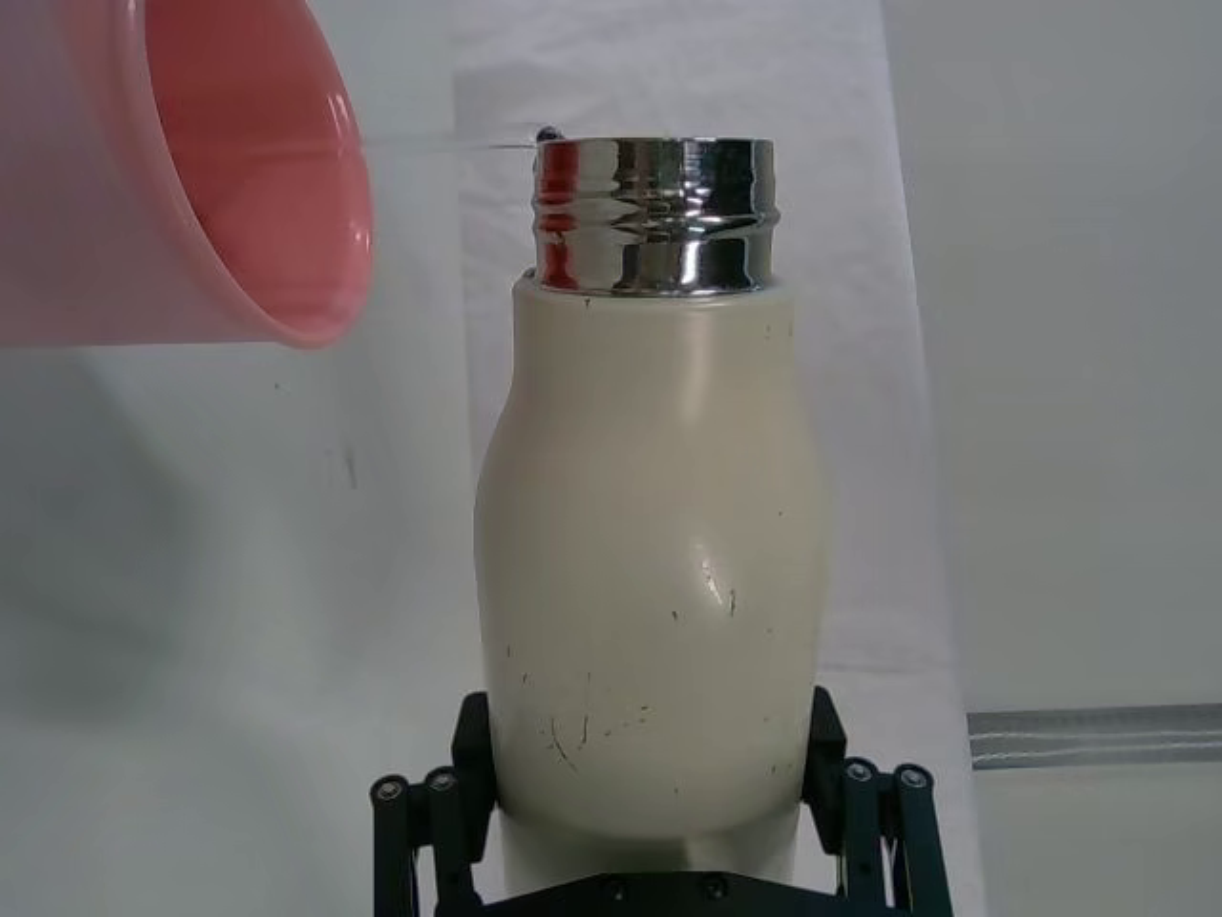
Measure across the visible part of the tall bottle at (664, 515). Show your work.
Real size ≈ 6.0 cm
Edge pixels: (476, 515), (825, 515)
Size in the image = 825 − 476 = 349 px
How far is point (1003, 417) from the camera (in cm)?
70.4
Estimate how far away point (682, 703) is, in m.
0.124
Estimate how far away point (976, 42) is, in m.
0.705
